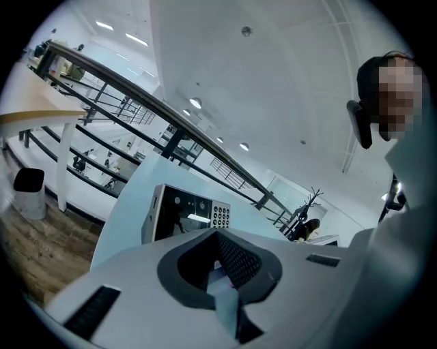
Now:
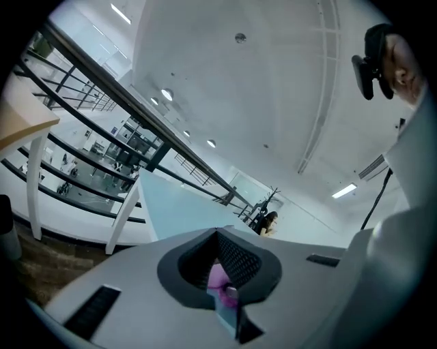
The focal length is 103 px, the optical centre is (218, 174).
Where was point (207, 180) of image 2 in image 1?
[243, 183]
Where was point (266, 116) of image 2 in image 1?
[298, 109]
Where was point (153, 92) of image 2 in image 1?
[185, 104]
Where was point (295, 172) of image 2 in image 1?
[339, 171]
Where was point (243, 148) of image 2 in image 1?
[278, 148]
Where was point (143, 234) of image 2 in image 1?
hidden
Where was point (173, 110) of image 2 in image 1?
[205, 118]
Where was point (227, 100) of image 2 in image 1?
[254, 99]
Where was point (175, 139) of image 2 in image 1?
[189, 126]
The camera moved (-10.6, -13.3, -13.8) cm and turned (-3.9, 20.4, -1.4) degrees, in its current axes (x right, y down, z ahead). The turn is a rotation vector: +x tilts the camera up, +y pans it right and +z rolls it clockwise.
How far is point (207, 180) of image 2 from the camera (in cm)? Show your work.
Match in image 1: (243, 183)
Lens distortion: small
Without the rotation = (243, 183) rotated by (3.9, -20.4, 1.4) degrees = (206, 176)
Disparity in y = 176 - 180 = -4 px, too small to triangulate
Depth ≈ 546.1 cm
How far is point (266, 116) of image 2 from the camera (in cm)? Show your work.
Match in image 1: (298, 109)
Lens distortion: too large to triangulate
Depth ≈ 279.2 cm
